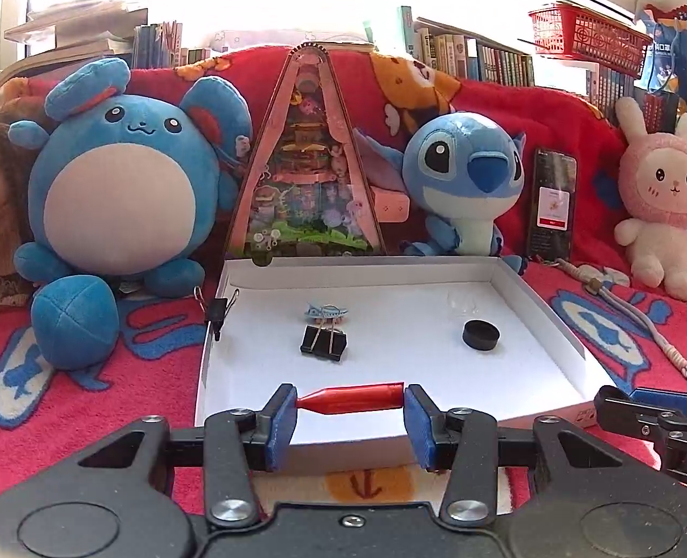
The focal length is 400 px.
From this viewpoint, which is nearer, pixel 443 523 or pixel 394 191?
pixel 443 523

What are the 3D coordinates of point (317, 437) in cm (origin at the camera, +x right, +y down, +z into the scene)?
(-1.7, 10.3, 24.6)

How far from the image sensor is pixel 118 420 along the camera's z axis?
0.236m

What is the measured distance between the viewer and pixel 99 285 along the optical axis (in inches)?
11.28

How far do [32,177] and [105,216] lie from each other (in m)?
0.095

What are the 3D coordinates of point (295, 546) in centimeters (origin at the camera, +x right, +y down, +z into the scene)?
(-0.7, 4.0, 5.0)

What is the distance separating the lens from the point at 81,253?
0.311 metres

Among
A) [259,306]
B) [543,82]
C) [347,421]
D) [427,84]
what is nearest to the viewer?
[347,421]

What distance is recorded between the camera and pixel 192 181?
348 mm

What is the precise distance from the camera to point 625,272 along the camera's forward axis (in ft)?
1.646

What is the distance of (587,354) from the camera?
0.944ft

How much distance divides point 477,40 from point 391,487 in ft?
1.892

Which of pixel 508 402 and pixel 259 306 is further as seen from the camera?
pixel 259 306

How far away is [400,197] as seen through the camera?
17.09 inches

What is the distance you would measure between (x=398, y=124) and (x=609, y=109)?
38.4cm

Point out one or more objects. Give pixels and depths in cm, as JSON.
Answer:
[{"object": "binder clip", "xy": [324, 341], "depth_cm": 31.8}, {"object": "black puck", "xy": [482, 335], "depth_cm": 34.2}, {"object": "small blue trinket", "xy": [326, 311], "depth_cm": 35.5}, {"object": "white box", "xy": [539, 307], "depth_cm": 35.8}, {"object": "red blanket", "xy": [59, 388], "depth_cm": 24.9}]

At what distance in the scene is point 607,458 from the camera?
0.069 meters

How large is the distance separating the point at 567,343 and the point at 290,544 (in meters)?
0.337
